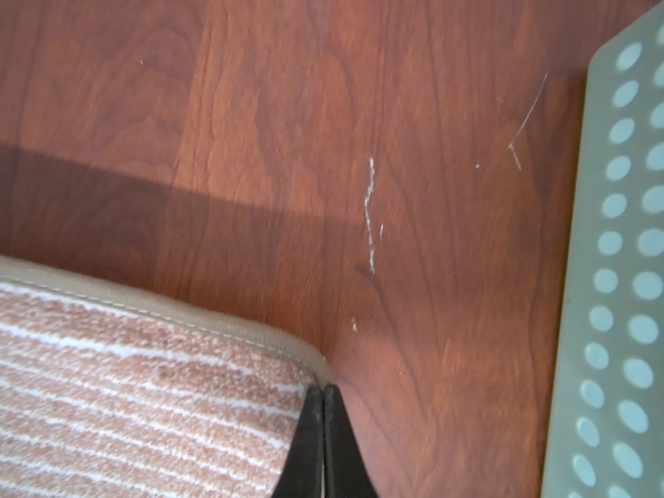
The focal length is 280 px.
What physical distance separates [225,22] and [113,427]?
7.02 inches

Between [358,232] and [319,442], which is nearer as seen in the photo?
[319,442]

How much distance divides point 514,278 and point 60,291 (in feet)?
0.63

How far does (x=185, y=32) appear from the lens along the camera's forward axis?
0.14 m

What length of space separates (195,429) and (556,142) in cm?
20.4

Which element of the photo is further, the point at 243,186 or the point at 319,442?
the point at 243,186

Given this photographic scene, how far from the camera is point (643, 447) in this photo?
9.5 centimetres

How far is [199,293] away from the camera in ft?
0.45

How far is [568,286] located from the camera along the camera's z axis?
0.426 feet

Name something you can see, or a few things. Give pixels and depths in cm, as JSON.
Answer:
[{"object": "cloth", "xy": [114, 374], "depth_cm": 10.7}]

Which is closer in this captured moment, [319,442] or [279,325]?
[319,442]

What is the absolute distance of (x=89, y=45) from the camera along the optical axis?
13.7cm

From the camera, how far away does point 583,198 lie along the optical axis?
0.13 m

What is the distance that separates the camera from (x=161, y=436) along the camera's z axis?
0.11 m

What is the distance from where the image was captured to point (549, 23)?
14.2 cm

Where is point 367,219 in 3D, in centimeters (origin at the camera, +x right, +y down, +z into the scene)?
(1.7, -1.4, 13.8)

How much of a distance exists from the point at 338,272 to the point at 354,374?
0.153 feet

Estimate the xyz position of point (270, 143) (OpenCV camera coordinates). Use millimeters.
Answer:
(-31, -49, 138)
